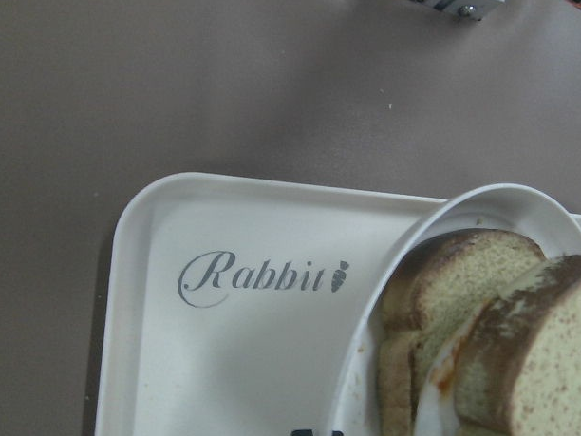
Tell me the distance from the viewpoint to the spot at pixel [252, 413]. Round it. Say it as you would aloud.

twenty-one centimetres

What's the camera depth reading for the spot at pixel [98, 393]? Round it. Say it as you would aloud.

nineteen centimetres

What distance separates the spot at pixel [475, 370] from the camera? Round it. Say it as you would aloud.

fourteen centimetres

